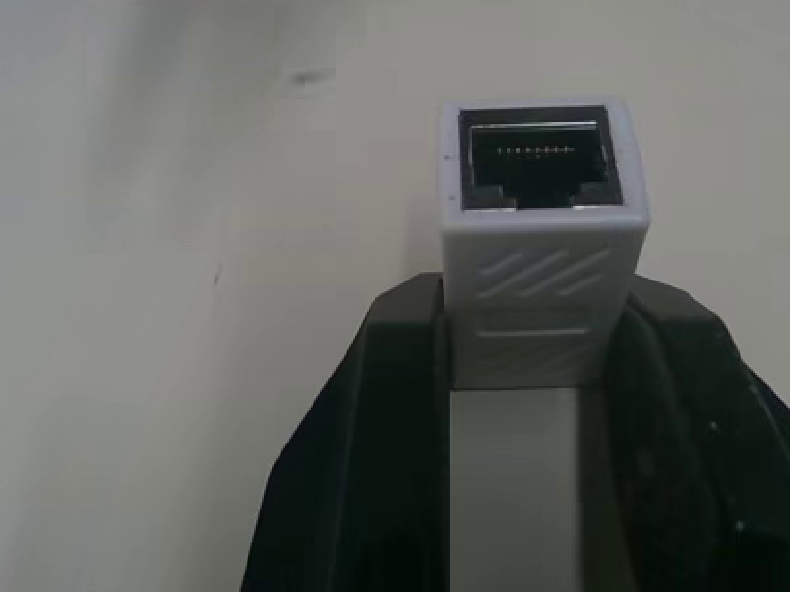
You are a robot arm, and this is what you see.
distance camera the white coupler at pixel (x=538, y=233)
It's about 7.4 centimetres away.
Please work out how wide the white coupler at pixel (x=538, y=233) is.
Close to 2.0 centimetres.
